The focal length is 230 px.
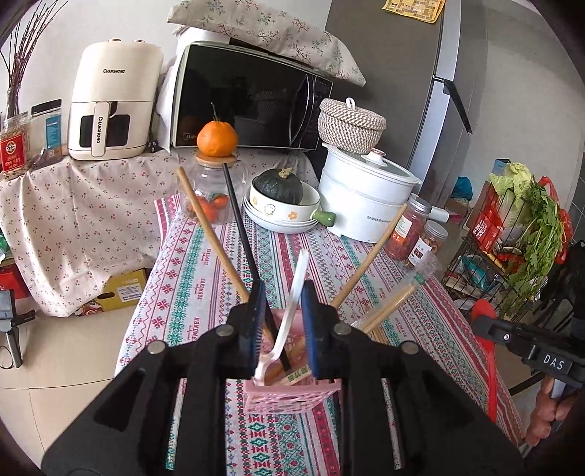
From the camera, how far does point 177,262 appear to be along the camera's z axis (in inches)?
12.50

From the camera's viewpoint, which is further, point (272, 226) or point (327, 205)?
point (327, 205)

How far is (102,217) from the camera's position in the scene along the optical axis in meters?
0.421

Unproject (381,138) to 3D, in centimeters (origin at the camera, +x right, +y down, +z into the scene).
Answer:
(33.7, -31.0, 66.5)

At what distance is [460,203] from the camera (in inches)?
76.12

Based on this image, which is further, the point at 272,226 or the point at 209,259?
the point at 272,226

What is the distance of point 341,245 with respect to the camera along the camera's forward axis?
1.545ft

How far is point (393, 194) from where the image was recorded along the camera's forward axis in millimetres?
413

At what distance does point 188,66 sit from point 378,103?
60.7cm

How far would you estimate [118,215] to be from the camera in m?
0.451

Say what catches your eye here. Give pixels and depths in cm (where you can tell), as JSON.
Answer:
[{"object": "clear wrapper", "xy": [395, 304]}, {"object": "wooden chopstick", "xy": [208, 234], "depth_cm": 13.6}, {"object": "pink basket", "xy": [293, 397], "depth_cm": 14.2}, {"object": "white plastic spoon", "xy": [289, 318]}, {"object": "black chopstick", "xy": [240, 223], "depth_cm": 16.8}]

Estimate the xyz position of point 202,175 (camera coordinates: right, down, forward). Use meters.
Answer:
(-0.149, -0.102, 0.392)

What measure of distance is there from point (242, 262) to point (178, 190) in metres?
0.308

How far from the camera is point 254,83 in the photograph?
451 millimetres

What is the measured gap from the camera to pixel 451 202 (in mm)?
2036

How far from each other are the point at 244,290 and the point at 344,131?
425 millimetres

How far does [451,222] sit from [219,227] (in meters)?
2.535

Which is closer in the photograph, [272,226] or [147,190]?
[272,226]
